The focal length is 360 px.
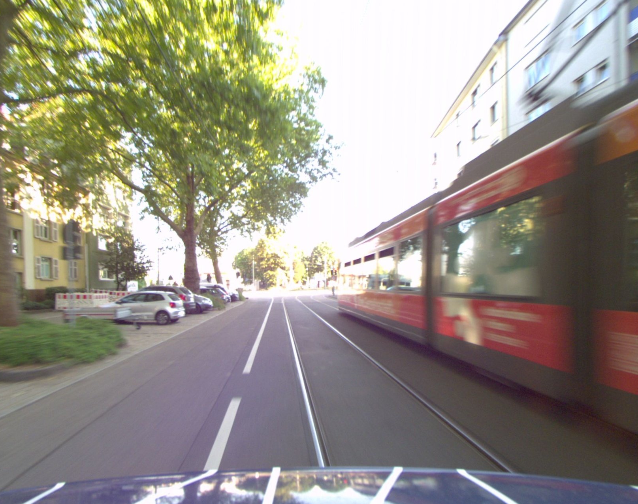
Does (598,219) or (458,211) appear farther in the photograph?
(458,211)

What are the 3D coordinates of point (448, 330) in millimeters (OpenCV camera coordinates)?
(2095, 1333, 6161)

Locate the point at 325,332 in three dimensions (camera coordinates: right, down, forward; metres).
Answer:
(0.13, 2.62, 11.48)

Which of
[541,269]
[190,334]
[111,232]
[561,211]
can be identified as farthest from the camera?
[111,232]

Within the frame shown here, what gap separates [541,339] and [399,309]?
4650 mm

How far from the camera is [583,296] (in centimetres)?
358

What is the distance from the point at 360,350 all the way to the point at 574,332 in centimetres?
526

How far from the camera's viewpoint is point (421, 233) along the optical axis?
7.45 m

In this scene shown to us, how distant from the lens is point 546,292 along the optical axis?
4.04 metres

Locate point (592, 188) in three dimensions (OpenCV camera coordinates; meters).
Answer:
(2.41, -0.54, 3.63)

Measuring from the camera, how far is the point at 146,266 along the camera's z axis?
3221 cm

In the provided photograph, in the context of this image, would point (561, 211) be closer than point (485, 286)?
Yes

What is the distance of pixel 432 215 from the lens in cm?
706

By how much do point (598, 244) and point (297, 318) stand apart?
13.3 metres

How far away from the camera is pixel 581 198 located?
3.67m

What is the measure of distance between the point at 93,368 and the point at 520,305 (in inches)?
310

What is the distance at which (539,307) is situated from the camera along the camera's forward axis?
4102 mm

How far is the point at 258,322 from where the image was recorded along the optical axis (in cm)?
1540

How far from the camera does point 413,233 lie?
7853 millimetres

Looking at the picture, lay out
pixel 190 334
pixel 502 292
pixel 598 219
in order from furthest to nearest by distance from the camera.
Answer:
pixel 190 334 → pixel 502 292 → pixel 598 219

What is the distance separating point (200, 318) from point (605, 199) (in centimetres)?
1729

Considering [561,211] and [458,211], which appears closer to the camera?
[561,211]

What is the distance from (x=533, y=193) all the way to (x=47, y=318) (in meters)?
20.8
